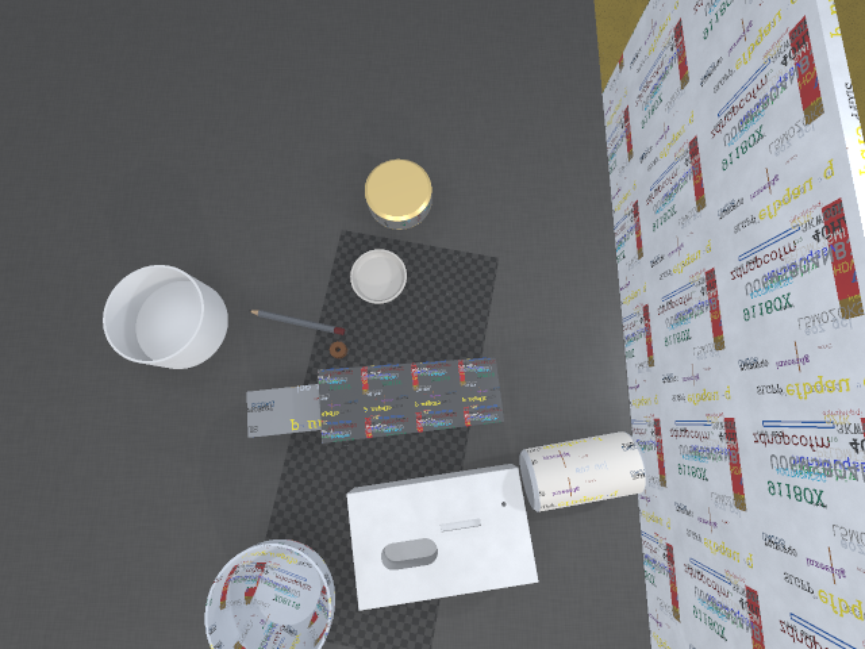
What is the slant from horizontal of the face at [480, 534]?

1 degree

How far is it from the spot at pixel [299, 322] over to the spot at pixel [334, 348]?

5.7 centimeters

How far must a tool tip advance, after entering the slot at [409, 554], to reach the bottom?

3.1 centimeters

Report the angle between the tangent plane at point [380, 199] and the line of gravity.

89 degrees

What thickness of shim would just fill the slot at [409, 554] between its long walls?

2.6 centimeters

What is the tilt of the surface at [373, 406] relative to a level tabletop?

17 degrees

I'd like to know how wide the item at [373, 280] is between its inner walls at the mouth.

6.6 centimeters

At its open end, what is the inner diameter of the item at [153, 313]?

10.9 centimeters

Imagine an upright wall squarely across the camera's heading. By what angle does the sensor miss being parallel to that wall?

78 degrees

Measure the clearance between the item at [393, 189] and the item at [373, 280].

3.3 centimeters

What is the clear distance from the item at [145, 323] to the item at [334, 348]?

13.6 centimeters

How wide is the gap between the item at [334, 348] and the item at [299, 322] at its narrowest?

0.9 centimeters

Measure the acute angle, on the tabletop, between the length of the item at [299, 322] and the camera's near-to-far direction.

74 degrees

